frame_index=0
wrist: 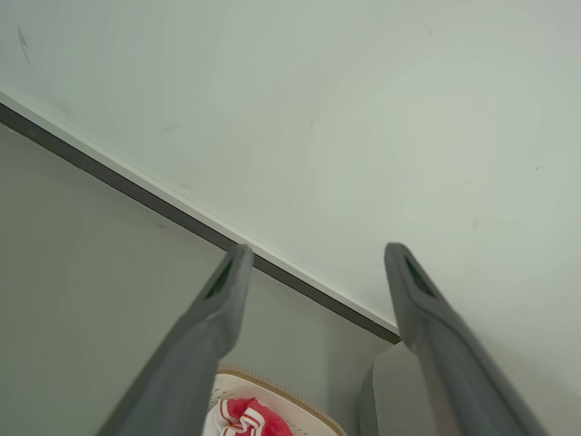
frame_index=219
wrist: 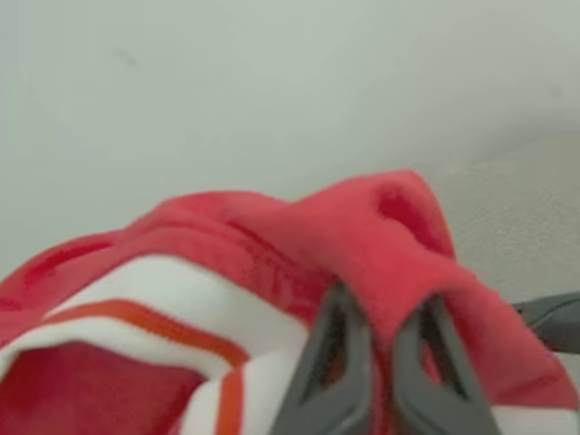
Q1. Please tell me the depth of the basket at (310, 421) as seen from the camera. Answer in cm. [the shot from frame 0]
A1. 48.3 centimeters

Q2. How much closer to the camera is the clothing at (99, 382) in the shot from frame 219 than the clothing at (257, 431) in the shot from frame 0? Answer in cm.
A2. 31.5 centimeters

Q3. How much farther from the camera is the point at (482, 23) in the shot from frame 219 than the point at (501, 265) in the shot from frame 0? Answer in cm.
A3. 24.2 centimeters

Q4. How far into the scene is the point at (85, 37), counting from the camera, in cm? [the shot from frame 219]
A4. 61.9 centimeters

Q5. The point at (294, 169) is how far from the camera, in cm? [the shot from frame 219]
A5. 85.7 centimeters

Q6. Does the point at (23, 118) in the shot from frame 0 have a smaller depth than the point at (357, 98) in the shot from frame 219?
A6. yes

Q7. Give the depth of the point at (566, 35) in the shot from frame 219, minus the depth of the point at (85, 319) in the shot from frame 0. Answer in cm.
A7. 67.9 centimeters

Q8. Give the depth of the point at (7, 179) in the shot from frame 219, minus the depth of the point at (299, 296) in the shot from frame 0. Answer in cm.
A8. -21.9 centimeters

